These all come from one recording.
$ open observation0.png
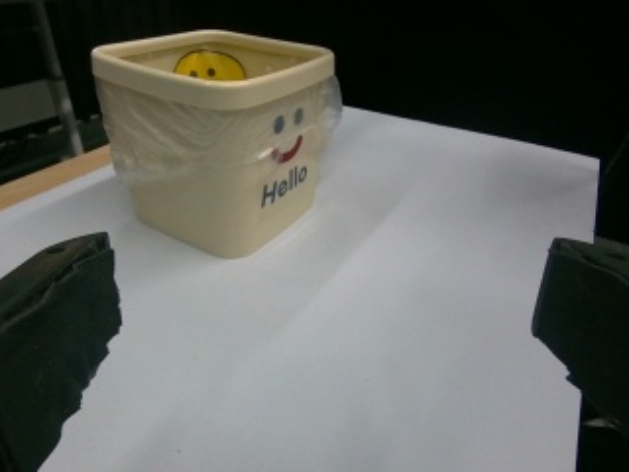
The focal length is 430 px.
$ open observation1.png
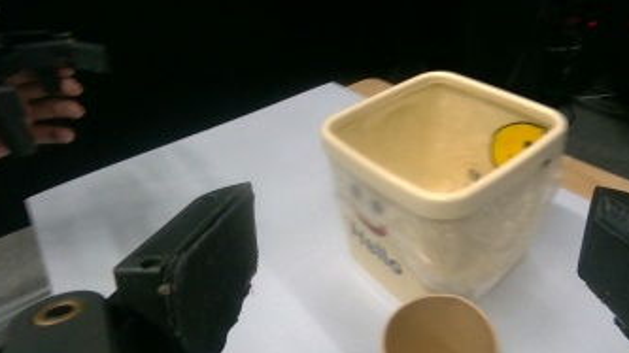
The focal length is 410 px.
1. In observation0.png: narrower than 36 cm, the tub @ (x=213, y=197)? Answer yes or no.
yes
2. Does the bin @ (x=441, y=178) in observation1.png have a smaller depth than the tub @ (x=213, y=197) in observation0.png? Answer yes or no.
no
